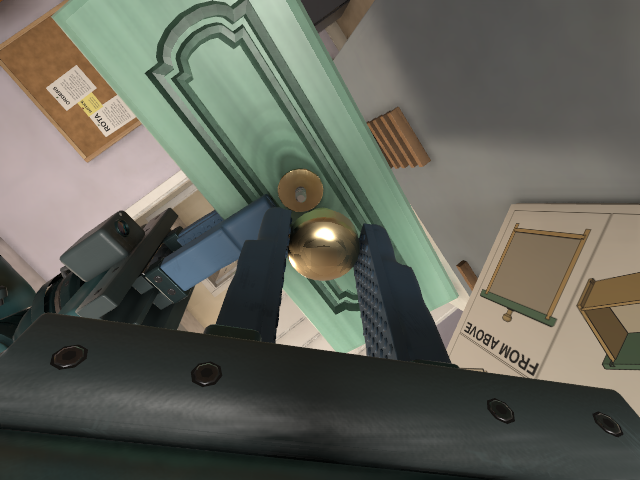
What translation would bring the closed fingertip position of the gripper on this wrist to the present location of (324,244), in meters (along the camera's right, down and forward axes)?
(0.000, 0.003, -0.015)

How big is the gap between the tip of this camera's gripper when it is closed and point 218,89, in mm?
92

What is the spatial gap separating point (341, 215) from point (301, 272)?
2.9 cm

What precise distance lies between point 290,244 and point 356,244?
0.086 feet

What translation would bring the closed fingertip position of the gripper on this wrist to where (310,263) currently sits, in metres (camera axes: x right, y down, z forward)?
(-0.005, 0.011, -0.011)

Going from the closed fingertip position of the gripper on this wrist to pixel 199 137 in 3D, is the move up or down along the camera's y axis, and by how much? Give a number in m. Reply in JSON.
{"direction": "up", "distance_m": 0.053}

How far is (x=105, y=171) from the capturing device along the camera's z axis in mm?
2096

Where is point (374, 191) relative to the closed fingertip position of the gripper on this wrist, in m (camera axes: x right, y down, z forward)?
(0.030, -0.027, 0.055)

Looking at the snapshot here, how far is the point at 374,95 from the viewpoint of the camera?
0.47 metres

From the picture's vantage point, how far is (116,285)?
18.5 cm

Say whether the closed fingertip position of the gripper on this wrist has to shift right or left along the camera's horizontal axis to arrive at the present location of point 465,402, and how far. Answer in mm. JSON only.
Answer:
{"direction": "right", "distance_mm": 24}

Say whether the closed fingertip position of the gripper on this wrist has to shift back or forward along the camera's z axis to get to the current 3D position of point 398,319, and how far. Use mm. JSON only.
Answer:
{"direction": "back", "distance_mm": 54}

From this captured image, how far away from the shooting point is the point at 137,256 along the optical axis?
0.21 meters

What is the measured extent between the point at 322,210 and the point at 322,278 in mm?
28

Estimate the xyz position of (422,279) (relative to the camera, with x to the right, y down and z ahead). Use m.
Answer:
(0.069, 0.027, 0.240)

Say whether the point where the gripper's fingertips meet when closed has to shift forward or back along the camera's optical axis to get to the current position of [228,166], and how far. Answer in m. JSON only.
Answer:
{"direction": "forward", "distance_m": 0.050}

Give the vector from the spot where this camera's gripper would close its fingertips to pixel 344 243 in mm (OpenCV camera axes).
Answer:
(8, 3, -15)

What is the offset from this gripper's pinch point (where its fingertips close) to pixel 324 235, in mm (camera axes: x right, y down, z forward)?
(0, 0, -17)

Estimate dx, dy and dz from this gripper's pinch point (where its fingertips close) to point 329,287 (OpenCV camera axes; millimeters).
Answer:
(5, 33, 87)

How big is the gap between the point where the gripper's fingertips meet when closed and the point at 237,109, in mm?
83
